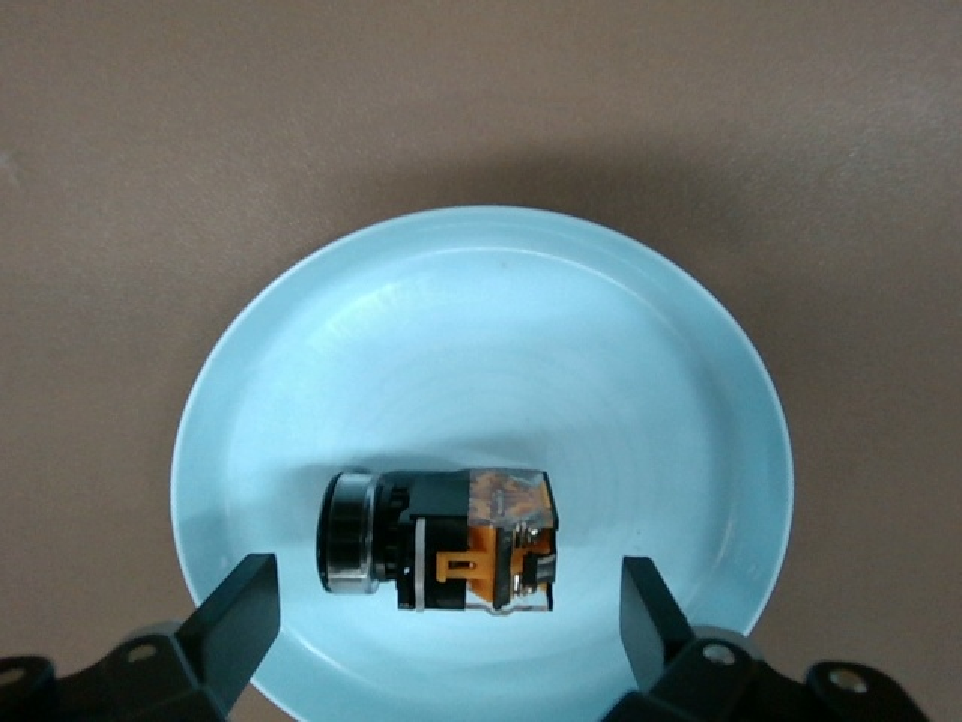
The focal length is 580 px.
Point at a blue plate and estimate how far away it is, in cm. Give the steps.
Pixel: (489, 334)
Edge pixels: (173, 464), (789, 464)
Size in pixels = 789 - 173 = 616 px
Actual size ~ 17.9 cm
Distance = focal length * actual size / size in pixels = 580 * 17.9 / 616 = 16.9 cm
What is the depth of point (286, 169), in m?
0.17
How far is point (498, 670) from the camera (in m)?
0.20
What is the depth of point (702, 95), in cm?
16.5
